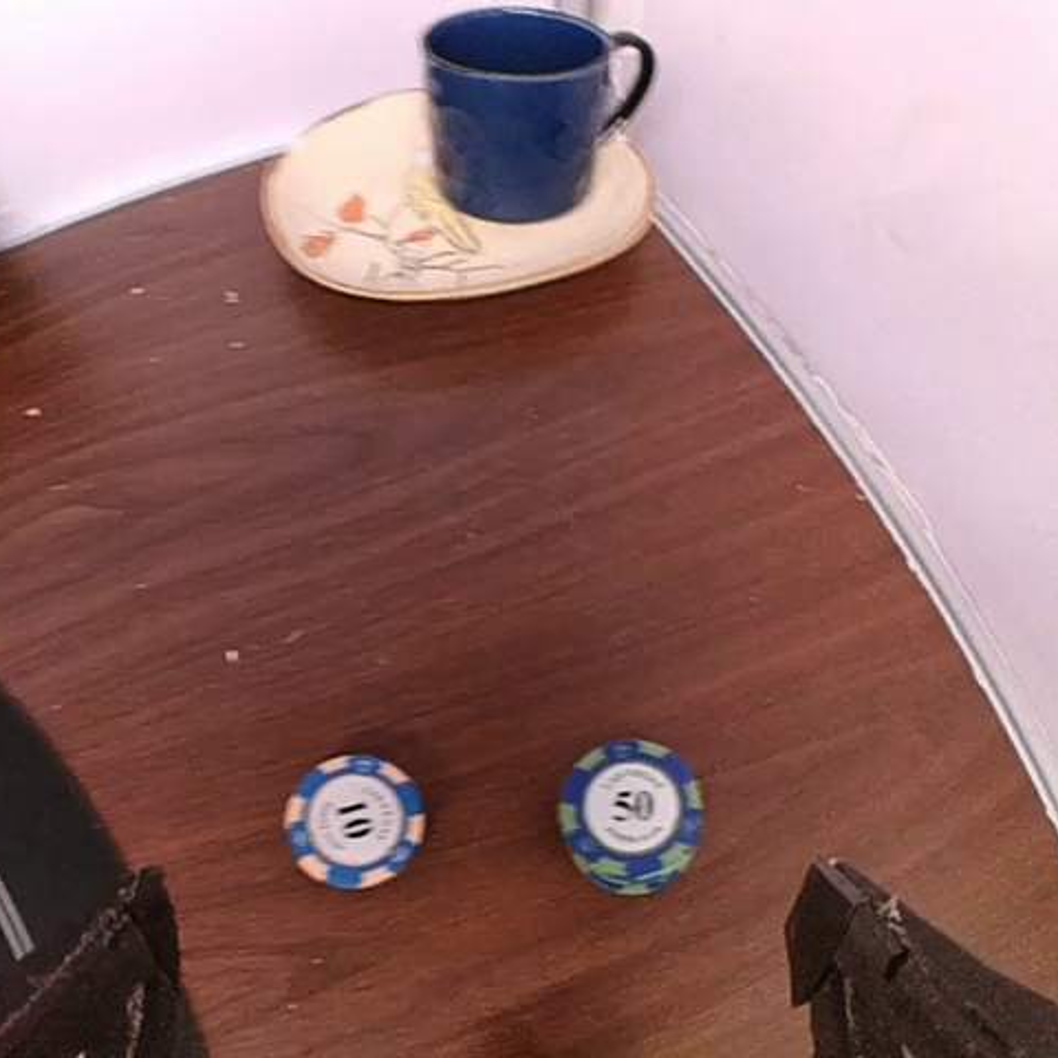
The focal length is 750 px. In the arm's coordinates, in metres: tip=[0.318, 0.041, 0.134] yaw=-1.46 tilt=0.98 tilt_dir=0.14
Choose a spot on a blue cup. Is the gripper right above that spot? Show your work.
Blue cup: at (490, 56)
Going straight down, the gripper lands at: (508, 936)
Offset right in the picture ≈ 0.003 m
Offset up in the picture ≈ 0.366 m
Picture right, in the arm's axes = (cos(yaw), sin(yaw)) = (cos(-1.46), sin(-1.46)) = (0.111, -0.994)
Picture up, in the arm's axes = (-sin(yaw), cos(yaw)) = (0.994, 0.111)
Move = offset right * picture right + offset up * picture up = 0.003 * (0.111, -0.994) + 0.366 * (0.994, 0.111) = (0.364, 0.038) m
Target = tip + move = (0.318, 0.041) + (0.364, 0.038) = (0.682, 0.079) m
Length of the move = sqrt(0.364^2 + 0.038^2) = 0.366 m
Lined up (within 0.02 m)? 0.366 >= 0.02, so no
